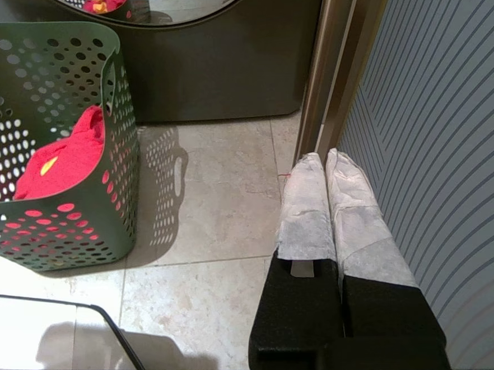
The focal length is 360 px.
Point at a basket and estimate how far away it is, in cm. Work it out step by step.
Location: (18, 87)
Edge pixels: (37, 22), (37, 271)
Size in pixels = 271 − 22 = 249 px
Real size ≈ 47.8 cm
Depth = focal length × real size ÷ size in pixels = 360 × 47.8 ÷ 249 = 69.1 cm
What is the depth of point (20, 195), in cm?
68.5
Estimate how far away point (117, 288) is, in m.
0.72
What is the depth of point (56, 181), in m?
0.64
